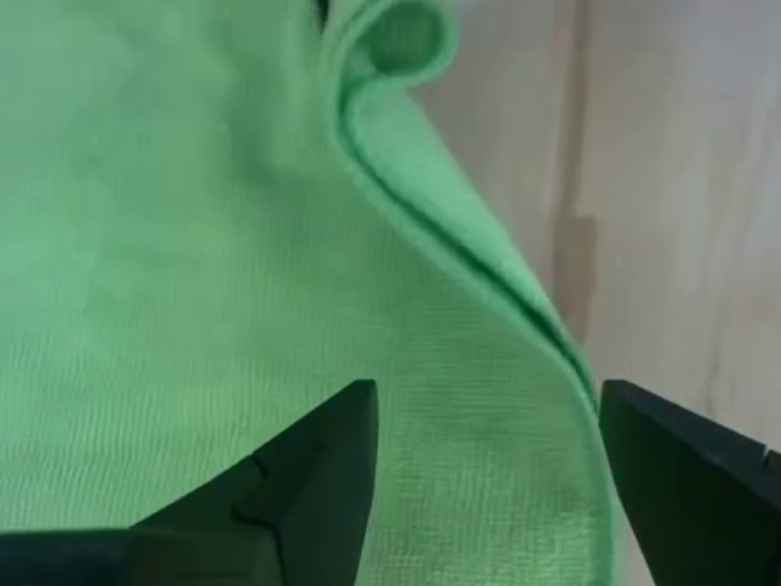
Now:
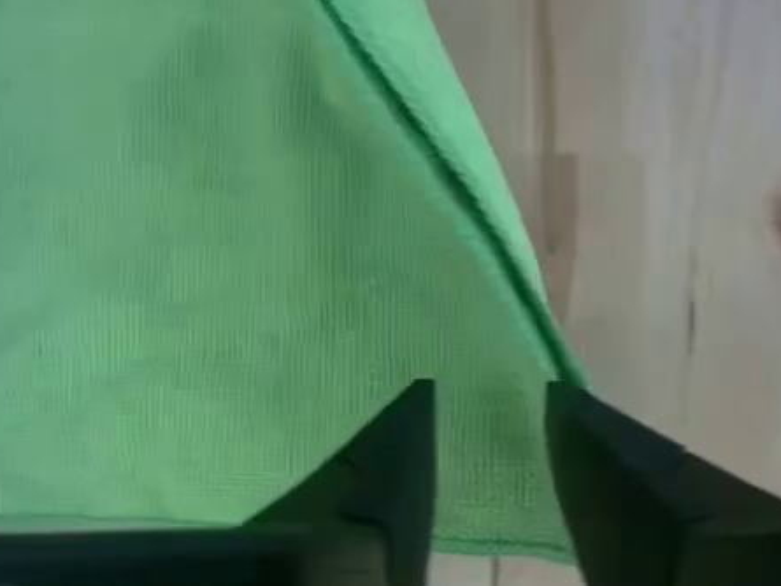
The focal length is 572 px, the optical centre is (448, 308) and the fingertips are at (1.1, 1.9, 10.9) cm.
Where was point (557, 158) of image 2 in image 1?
[575, 219]
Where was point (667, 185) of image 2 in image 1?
[697, 267]
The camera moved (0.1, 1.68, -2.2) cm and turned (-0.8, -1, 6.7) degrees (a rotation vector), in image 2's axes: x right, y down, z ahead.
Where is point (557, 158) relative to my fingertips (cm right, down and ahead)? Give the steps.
Match in image 1: (575, 219)
Lens distortion: small
With the camera's turn undone = (575, 219) rotated by (0.8, 1, -6.7) degrees = (574, 196)
Shift in y = 196 - 158 = 38 px
Pixels from centre = 196 - 308 = -112 px
Depth = (focal length * move down - pixels from centre * move ahead) / shift = (572 * 1.68 - (-112) * (-2.2)) / 38 = (960.96 - 246.4) / 38 = 714.56 / 38 = 18.8 cm
Right of the camera = (x - centre x) * depth / focal length = (557 - 448) * 18.8 / 572 = 3.6 cm
Down from the camera = (y - centre y) * depth / focal length = (158 - 308) * 18.8 / 572 = -4.9 cm
From the fingertips = (right, down, depth) - fingertips = (3.6, -4.9, 18.8) - (1.1, 1.9, 10.9) = (2.5, -6.8, 7.9) cm
Between the fingers? no
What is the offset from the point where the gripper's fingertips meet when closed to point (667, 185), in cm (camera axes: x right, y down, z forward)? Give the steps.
Match in image 1: (697, 267)
Lens distortion: small
With the camera's turn undone = (697, 267) rotated by (0.8, 1, -6.7) degrees = (702, 229)
Shift in y = 229 - 185 = 44 px
Pixels from centre = 229 - 308 = -79 px
Depth = (focal length * move down - pixels from centre * move ahead) / shift = (572 * 1.68 - (-79) * (-2.2)) / 44 = (960.96 - 173.8) / 44 = 787.16 / 44 = 17.9 cm
Right of the camera = (x - centre x) * depth / focal length = (667 - 448) * 17.9 / 572 = 6.9 cm
Down from the camera = (y - centre y) * depth / focal length = (185 - 308) * 17.9 / 572 = -3.8 cm
From the fingertips = (right, down, depth) - fingertips = (6.9, -3.8, 17.9) - (1.1, 1.9, 10.9) = (5.8, -5.7, 7.0) cm
Between the fingers? no
